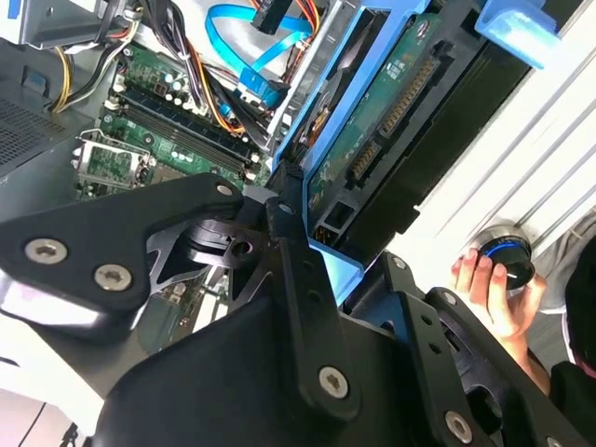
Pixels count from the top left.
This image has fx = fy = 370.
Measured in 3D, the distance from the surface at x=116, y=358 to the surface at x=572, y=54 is 18 inches.
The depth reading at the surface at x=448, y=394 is 3 inches.
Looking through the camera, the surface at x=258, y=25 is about 7 inches away.
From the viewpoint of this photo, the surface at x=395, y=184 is 5 inches away.
